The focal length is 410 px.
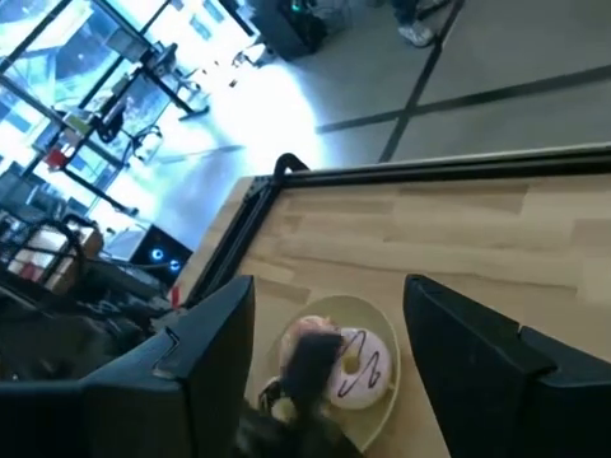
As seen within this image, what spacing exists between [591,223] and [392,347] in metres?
0.22

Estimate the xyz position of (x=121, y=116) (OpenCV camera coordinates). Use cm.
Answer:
(-189.6, -116.0, 421.9)

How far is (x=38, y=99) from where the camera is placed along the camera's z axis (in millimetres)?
3824

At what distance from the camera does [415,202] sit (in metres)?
0.55

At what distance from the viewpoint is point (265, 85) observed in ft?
12.25

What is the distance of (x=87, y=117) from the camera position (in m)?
3.96

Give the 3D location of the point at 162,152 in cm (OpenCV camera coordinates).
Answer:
(-160.3, -86.1, 460.4)

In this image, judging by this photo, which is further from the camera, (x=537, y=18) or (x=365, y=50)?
(x=365, y=50)

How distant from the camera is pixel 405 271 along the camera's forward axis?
50.1cm

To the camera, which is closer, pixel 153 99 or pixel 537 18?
pixel 537 18

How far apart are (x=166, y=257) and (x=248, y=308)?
89.80 inches

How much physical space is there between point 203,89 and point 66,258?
11.930ft

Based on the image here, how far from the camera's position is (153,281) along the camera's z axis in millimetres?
1984

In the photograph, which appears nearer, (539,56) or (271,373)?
(271,373)

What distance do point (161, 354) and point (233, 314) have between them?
19mm

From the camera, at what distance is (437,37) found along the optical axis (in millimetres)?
2379

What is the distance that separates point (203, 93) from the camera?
4.72 metres

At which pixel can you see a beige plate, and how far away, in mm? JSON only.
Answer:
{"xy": [383, 333], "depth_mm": 443}
